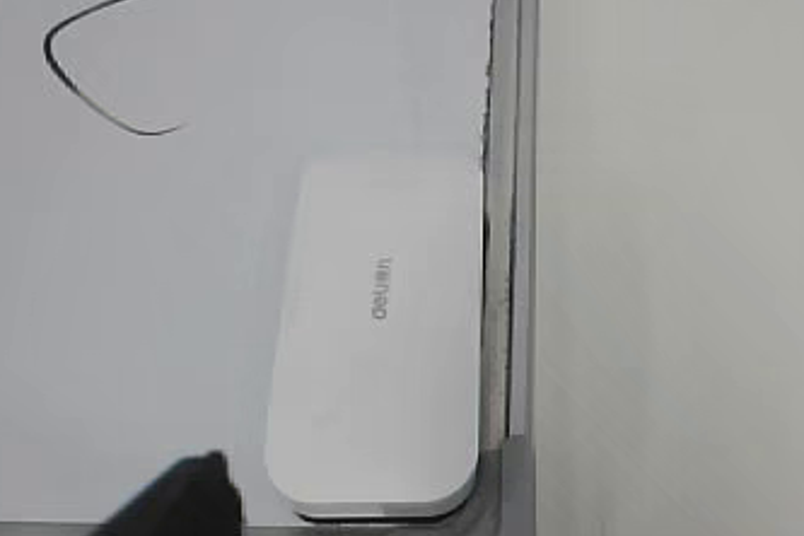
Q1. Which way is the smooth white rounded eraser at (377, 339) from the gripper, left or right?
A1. Left

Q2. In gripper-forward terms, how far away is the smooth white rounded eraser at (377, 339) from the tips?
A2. 25.2 cm

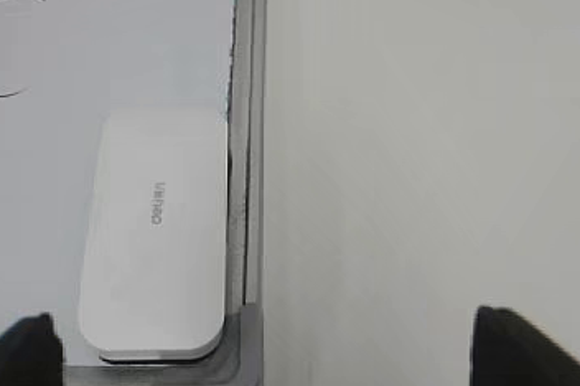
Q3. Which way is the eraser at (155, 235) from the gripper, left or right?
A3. Left

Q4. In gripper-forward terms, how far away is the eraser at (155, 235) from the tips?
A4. 24.0 cm

